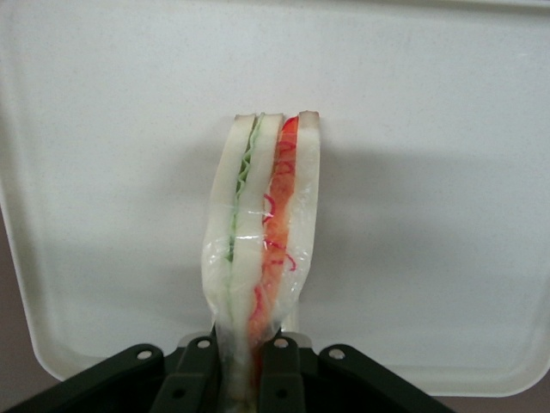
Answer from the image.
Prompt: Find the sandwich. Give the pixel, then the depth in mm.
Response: (262, 242), 133 mm

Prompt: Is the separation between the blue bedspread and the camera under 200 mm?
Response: blue bedspread not visible

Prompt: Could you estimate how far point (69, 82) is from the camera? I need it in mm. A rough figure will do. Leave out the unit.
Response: 186

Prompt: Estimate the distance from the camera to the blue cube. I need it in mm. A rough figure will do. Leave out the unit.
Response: not in view

